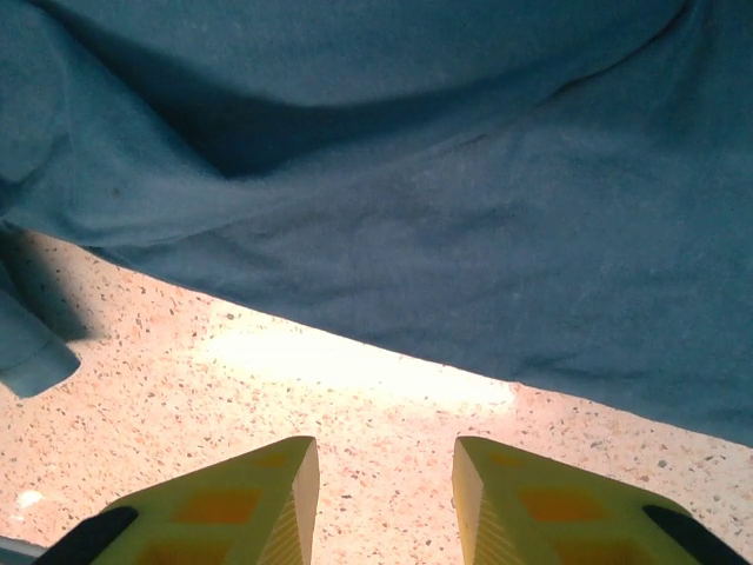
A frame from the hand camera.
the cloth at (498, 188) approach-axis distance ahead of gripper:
10.5 cm
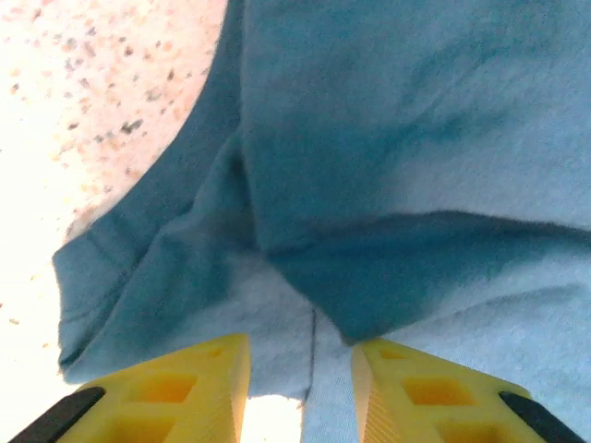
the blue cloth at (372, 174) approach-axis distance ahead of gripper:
2.3 cm
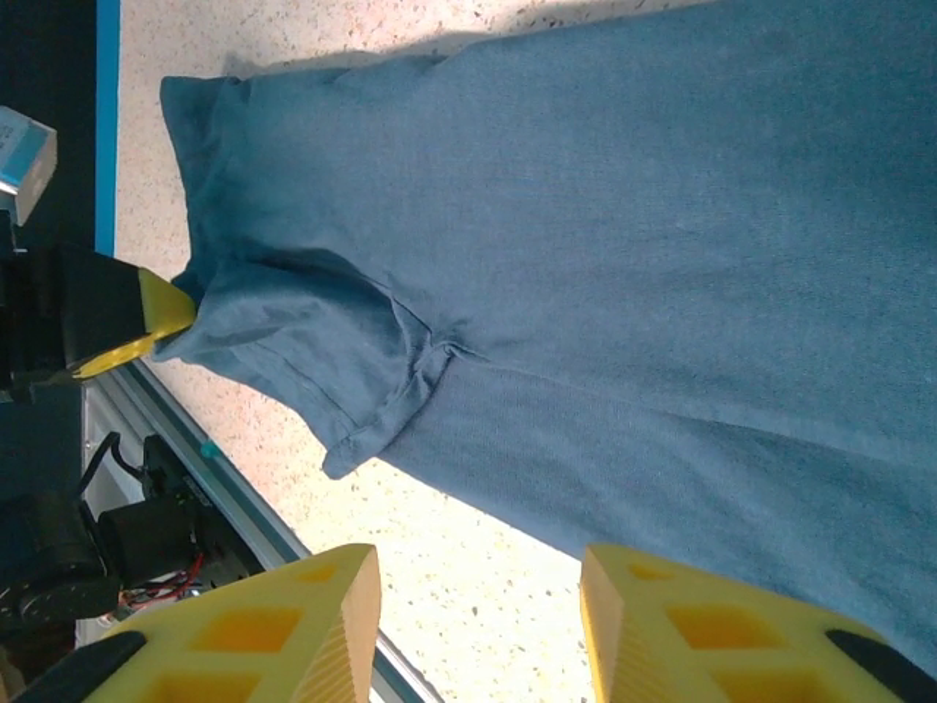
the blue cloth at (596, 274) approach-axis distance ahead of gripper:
13.4 cm
